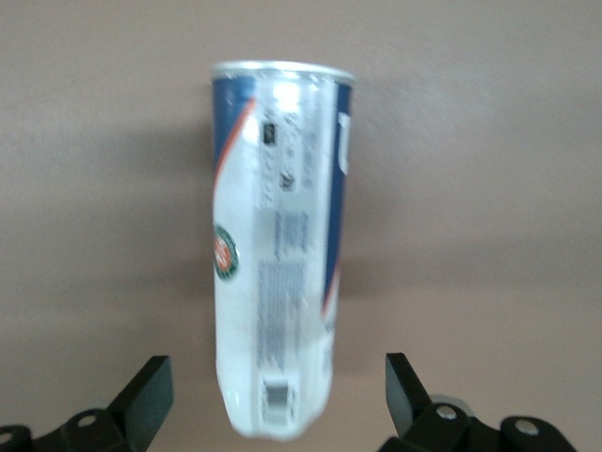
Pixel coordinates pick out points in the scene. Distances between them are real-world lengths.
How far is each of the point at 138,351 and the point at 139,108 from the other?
18.3cm

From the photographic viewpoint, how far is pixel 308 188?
17.0 centimetres

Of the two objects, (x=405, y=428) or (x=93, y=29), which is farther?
(x=93, y=29)

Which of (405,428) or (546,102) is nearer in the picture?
(405,428)

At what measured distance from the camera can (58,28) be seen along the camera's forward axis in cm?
22.5

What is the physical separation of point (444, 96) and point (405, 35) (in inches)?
1.72

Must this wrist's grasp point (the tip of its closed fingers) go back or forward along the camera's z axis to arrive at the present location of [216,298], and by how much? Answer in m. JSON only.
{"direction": "forward", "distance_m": 0.035}

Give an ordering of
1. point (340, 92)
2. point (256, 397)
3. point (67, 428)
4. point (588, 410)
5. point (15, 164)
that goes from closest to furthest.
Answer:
point (67, 428) → point (340, 92) → point (256, 397) → point (15, 164) → point (588, 410)

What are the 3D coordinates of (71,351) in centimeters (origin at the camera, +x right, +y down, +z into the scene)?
(-18.5, 9.9, 28.8)

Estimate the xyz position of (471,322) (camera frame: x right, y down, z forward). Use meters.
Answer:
(0.124, 0.070, 0.266)

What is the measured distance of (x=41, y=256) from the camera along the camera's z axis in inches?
10.51

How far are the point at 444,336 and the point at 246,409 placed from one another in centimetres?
15.5

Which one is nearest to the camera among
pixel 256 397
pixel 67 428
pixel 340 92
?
pixel 67 428

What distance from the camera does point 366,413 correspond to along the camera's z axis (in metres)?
0.29

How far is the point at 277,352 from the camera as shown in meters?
0.19

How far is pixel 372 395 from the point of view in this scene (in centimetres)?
28.6

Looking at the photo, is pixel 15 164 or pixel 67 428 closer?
pixel 67 428

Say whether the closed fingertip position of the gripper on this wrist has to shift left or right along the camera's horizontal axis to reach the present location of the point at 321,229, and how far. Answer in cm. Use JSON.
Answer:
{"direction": "right", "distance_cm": 2.0}

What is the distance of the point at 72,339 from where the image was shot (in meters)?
0.28

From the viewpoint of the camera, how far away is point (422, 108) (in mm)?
228

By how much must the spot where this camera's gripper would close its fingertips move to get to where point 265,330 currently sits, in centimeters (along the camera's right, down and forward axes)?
(-0.8, -0.8, 2.2)

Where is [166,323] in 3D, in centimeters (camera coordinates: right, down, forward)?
(-10.5, 7.3, 27.7)

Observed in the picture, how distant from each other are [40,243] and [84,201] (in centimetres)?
5.0

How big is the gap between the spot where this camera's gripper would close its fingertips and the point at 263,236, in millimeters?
57

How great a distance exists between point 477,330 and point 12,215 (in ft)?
1.14

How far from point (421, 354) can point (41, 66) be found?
0.33 m

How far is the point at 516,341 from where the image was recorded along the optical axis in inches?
10.57
